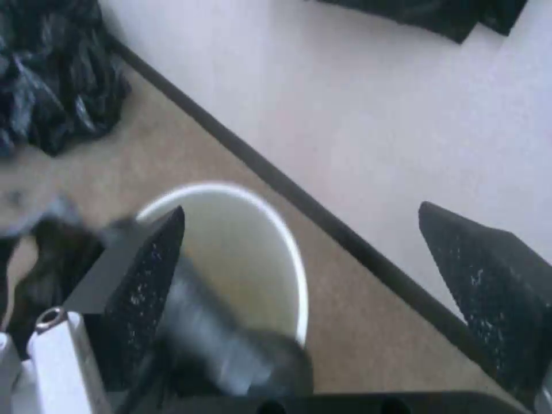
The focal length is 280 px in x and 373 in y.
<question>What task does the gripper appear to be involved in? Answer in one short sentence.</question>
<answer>It seems to be handling black plastic bags around an open round container.</answer>
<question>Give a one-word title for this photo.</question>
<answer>Cleanup</answer>
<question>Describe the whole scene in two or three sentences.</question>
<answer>A gripper with two dark, speckled fingers looks down on a round, open container with a white rim, partly covered by blurry black material. Crumpled black plastic lies at the upper left, and another black piece is at the top edge. A dark diagonal strip separates a brownish surface from a pale, whitish one.</answer>
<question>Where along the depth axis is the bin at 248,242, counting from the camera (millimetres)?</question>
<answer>421</answer>
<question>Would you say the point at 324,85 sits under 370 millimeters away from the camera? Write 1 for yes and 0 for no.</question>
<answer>0</answer>
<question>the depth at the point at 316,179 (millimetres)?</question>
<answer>628</answer>
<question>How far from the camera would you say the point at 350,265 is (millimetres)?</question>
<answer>641</answer>
